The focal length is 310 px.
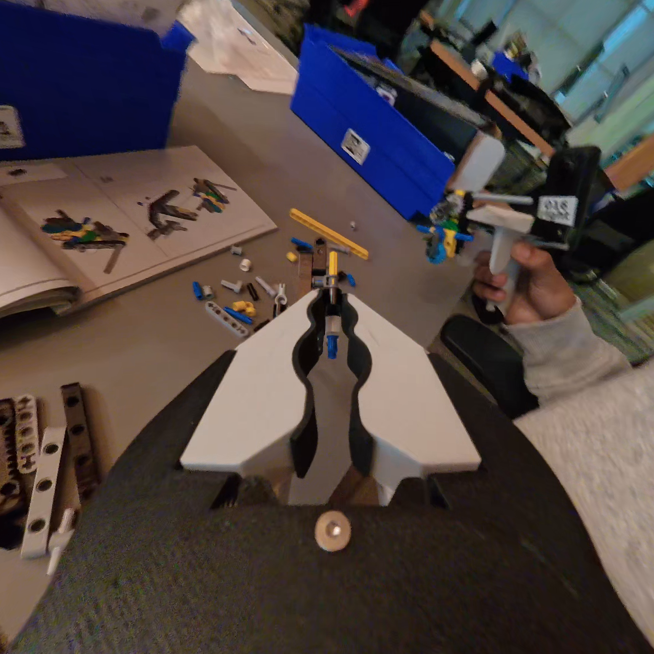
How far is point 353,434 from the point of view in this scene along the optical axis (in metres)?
0.080

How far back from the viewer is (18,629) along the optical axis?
0.130 m

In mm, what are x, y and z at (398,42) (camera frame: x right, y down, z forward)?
(501, -1988, 2091)

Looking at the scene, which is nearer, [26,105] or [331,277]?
[331,277]

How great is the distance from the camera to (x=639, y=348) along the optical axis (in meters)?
2.787

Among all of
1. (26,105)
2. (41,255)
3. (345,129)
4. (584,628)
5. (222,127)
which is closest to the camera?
(584,628)

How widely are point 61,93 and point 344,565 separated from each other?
313 millimetres

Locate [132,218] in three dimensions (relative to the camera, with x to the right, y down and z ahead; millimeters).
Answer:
(-153, -85, 247)

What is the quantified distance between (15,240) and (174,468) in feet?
0.652

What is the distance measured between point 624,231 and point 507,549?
192.8cm

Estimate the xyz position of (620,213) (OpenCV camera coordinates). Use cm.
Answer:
(123.7, -47.6, 123.7)

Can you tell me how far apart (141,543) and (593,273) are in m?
2.166

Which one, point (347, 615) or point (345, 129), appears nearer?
point (347, 615)

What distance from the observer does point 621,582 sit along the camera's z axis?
0.501 feet

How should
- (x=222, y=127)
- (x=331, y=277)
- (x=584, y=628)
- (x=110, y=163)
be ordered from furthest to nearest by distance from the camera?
(x=222, y=127) > (x=110, y=163) > (x=331, y=277) > (x=584, y=628)

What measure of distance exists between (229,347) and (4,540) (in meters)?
0.137

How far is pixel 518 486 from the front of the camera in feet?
0.195

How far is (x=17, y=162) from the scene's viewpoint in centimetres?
22.7

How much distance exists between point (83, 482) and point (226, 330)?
11.8cm

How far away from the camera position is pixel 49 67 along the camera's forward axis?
197 millimetres

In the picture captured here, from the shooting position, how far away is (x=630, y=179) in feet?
6.341

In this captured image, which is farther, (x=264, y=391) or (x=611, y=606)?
(x=264, y=391)

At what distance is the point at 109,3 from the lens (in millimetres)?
192
